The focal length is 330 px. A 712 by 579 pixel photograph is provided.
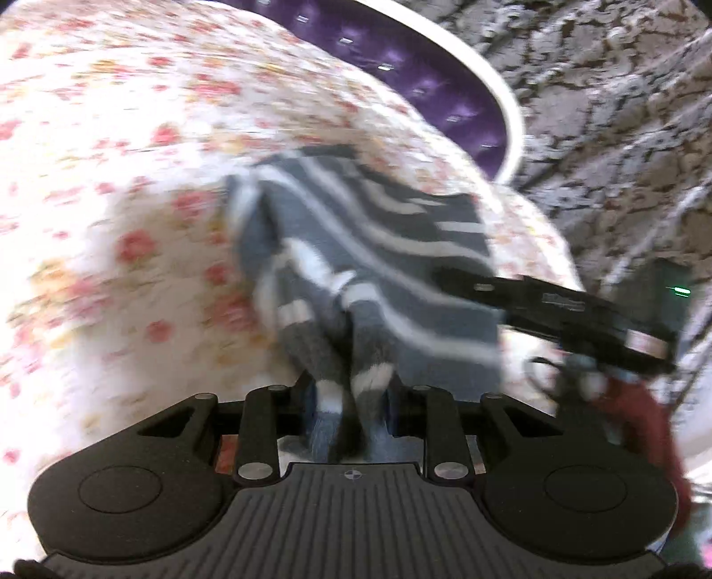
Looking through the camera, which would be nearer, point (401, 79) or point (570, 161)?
point (401, 79)

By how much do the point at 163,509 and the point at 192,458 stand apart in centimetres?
1.7

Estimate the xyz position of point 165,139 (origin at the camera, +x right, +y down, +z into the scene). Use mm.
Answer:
(-142, -121, 203)

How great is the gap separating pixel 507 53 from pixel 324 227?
0.66 m

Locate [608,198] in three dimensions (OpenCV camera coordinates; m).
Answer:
(0.696, -0.268, 0.670)

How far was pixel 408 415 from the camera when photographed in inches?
3.86

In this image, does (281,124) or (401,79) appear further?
(401,79)

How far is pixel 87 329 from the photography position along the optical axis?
0.428ft

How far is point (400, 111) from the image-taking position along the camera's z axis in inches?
21.39

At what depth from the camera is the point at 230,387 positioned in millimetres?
159

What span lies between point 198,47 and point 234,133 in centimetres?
19.2

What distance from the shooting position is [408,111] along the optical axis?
563 millimetres

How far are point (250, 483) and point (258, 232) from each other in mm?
165

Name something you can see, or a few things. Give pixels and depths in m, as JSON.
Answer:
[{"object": "floral bedspread", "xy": [111, 201], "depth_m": 0.167}]

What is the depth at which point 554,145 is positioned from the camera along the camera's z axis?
0.64 meters

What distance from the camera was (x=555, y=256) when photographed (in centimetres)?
68.6

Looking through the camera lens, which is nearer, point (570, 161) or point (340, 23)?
point (340, 23)

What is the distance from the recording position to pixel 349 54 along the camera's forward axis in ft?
1.67
